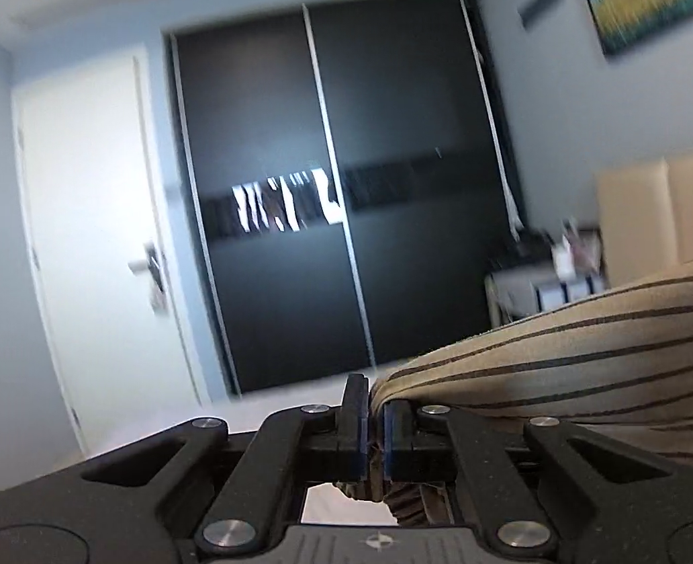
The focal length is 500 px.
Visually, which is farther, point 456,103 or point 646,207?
point 456,103

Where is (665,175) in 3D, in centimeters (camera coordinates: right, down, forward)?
(100.7, -33.5, 132.9)

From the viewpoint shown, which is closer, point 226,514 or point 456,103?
point 226,514

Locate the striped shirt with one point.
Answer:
(678, 350)

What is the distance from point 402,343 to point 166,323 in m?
1.212

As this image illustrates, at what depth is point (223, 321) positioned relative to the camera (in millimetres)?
2521

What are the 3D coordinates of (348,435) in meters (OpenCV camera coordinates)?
(0.000, 0.032, 0.101)

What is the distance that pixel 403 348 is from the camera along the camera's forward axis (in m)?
2.562

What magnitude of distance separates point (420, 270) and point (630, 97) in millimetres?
1362

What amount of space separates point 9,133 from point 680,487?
2961 mm

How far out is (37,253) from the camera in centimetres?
232.6

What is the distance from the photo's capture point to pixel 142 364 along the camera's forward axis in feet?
7.947

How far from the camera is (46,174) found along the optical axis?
7.513 ft

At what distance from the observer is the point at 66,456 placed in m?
2.269

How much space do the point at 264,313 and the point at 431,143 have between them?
1.230 meters

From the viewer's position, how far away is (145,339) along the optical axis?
7.910 ft

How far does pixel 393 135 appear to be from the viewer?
2.501 metres

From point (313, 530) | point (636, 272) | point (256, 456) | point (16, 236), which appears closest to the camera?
point (313, 530)
